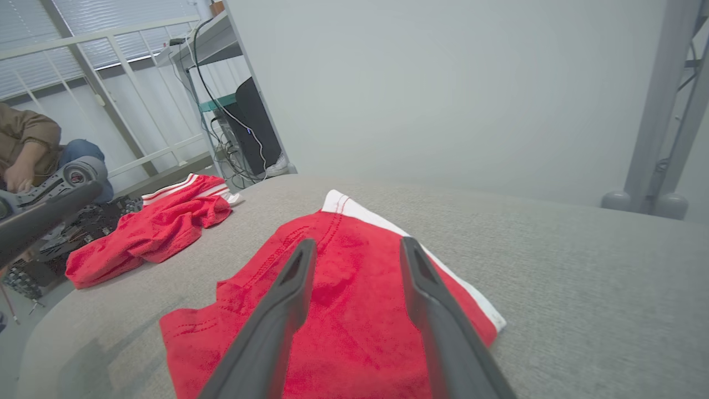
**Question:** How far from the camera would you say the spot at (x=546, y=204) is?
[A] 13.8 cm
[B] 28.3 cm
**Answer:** B

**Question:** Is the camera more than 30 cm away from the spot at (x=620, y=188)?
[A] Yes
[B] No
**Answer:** A

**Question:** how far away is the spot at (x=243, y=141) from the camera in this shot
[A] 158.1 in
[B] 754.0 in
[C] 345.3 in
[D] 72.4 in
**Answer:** D

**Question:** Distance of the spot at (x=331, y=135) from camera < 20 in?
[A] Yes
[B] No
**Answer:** B

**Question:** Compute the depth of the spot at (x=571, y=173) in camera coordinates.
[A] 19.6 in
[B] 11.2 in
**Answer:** A

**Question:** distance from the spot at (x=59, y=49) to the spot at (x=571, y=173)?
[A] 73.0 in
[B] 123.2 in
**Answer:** B

